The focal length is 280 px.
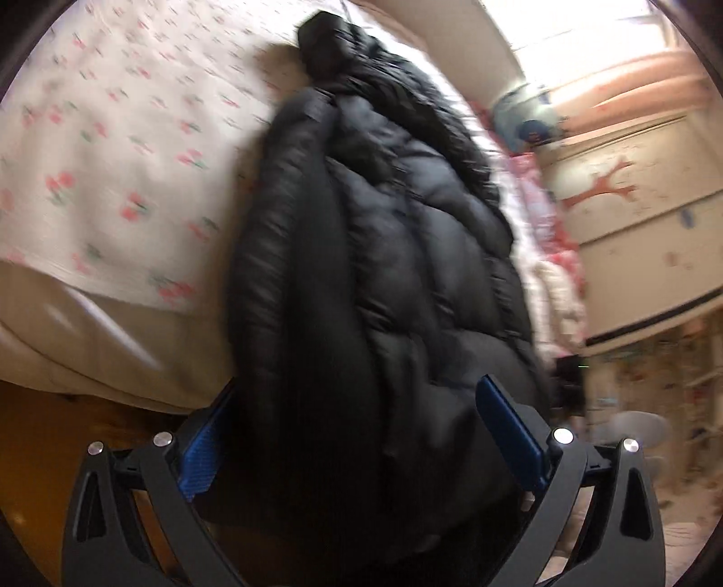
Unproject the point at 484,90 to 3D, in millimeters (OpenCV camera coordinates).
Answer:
(596, -1045, 964)

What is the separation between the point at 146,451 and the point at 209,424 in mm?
25

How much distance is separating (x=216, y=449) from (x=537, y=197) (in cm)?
125.1

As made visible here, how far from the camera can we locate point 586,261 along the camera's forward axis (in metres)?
1.189

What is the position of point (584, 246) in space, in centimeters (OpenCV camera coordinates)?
(127.7, -32.9, 119.5)

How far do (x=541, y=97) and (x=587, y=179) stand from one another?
638mm

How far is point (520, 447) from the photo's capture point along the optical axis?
6.9 centimetres

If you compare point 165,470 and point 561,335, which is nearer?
point 165,470

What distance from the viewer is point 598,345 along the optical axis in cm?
108.9

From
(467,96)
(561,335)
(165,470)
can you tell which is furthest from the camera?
(467,96)

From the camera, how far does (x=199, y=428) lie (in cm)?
6.8

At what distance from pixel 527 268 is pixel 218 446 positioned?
2.827 feet

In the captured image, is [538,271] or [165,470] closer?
[165,470]

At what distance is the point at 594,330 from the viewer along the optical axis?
1122mm

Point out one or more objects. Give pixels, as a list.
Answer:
- bright window (583, 27)
- red tree decal (606, 185)
- cherry-print sheet (113, 149)
- cream wall (633, 216)

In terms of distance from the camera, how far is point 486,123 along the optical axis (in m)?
1.069

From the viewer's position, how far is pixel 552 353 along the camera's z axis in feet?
2.006

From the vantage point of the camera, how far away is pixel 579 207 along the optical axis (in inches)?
47.61
